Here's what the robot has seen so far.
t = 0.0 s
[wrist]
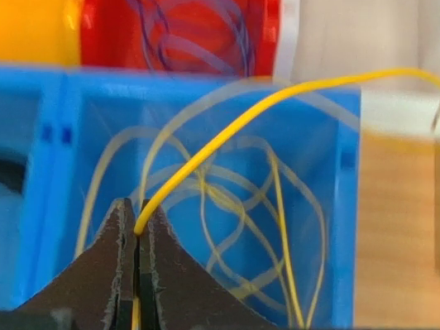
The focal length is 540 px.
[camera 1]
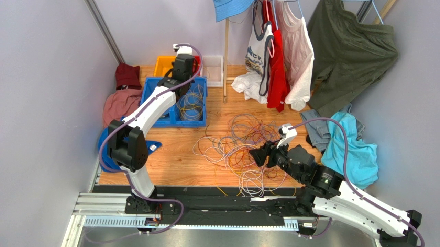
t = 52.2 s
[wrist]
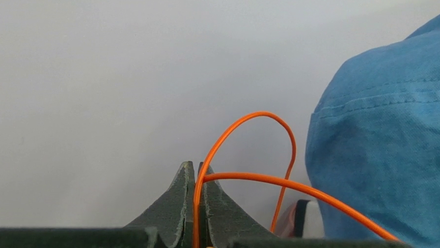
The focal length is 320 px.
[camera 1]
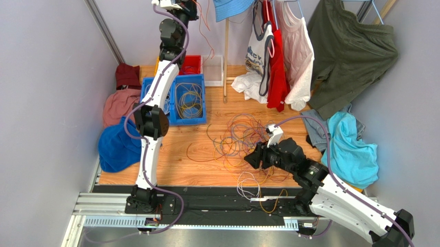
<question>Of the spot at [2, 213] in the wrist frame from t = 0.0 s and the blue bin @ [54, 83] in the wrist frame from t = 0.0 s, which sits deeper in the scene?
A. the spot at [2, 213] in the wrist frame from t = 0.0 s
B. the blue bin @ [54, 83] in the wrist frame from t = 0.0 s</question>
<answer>A. the spot at [2, 213] in the wrist frame from t = 0.0 s</answer>
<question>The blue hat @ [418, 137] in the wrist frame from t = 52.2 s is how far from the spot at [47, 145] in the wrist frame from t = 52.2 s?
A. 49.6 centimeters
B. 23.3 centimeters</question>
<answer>B. 23.3 centimeters</answer>
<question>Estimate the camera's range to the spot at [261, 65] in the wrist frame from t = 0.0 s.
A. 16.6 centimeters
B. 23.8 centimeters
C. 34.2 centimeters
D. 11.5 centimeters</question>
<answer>C. 34.2 centimeters</answer>
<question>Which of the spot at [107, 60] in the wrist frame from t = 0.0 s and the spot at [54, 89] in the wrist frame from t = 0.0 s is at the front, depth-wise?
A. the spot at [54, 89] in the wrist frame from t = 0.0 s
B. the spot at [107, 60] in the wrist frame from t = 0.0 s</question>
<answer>A. the spot at [54, 89] in the wrist frame from t = 0.0 s</answer>
